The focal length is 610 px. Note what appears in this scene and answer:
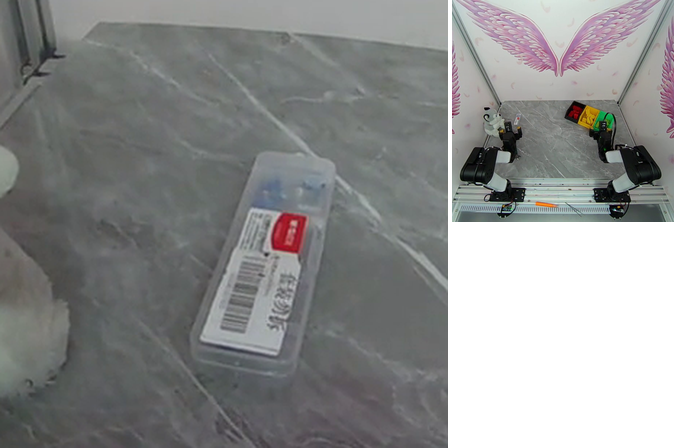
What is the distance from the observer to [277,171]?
0.973 feet

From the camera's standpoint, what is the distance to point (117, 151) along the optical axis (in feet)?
1.126

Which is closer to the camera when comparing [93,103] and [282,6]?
[93,103]

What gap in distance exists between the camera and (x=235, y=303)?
0.235 meters

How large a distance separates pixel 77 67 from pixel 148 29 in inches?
2.94

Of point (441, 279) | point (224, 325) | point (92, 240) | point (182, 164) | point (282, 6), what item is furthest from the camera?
point (282, 6)

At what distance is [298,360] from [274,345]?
0.036 feet

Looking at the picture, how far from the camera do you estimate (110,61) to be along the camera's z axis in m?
0.426

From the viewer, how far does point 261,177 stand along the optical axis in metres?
0.294

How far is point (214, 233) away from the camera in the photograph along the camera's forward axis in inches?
11.43

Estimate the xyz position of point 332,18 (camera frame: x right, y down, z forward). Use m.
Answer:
(0.085, -0.154, 0.438)

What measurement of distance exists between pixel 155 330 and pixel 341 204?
0.116m

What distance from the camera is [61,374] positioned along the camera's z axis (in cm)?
23.1

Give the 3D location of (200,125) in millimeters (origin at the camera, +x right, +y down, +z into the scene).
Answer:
(-13, -58, 360)

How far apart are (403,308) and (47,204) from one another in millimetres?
185

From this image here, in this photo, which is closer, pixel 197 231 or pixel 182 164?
pixel 197 231

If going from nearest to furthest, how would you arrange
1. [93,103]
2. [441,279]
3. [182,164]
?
[441,279], [182,164], [93,103]

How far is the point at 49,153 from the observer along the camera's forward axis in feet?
1.127

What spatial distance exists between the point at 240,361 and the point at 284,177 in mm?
105

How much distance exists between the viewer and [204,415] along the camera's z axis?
218mm

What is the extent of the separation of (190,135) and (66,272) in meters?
0.120

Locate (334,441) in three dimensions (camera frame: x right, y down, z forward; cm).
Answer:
(4.1, 7.8, 20.8)
